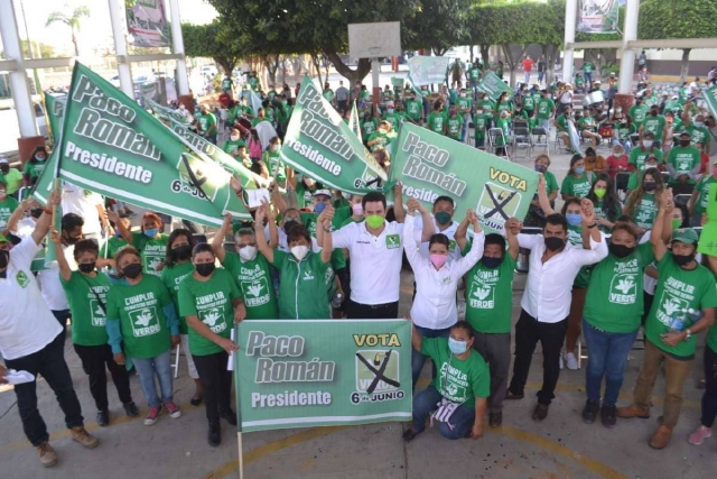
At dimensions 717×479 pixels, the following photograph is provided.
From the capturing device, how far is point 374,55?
61.2ft

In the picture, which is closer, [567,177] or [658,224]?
[658,224]

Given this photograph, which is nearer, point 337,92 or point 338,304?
point 338,304

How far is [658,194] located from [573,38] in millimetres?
18071

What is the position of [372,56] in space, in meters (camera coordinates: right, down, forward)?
(0.47, -6.07, 18.72)

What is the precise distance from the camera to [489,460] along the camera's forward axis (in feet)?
14.9

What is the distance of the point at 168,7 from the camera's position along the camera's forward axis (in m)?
23.3

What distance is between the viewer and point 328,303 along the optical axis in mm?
5113

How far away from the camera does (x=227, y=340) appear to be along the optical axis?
453 cm

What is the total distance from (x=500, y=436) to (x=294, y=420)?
1.76 meters

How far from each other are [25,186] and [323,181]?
6.52 metres

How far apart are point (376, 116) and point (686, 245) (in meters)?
12.9

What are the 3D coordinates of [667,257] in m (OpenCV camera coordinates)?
(2.49, 0.14, 4.54)

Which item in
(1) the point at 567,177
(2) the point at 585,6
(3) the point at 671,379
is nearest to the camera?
(3) the point at 671,379

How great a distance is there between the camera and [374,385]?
15.4 feet

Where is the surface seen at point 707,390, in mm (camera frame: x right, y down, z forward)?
(2807, 1217, 4531)

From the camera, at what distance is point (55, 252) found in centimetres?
457

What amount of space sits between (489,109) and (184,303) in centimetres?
1376

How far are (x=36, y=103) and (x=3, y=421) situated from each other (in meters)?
22.4

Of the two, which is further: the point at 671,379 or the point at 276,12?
the point at 276,12

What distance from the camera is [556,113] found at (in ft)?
67.4

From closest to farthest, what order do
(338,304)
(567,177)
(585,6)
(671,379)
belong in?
(671,379), (338,304), (567,177), (585,6)

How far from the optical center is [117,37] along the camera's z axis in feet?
59.5
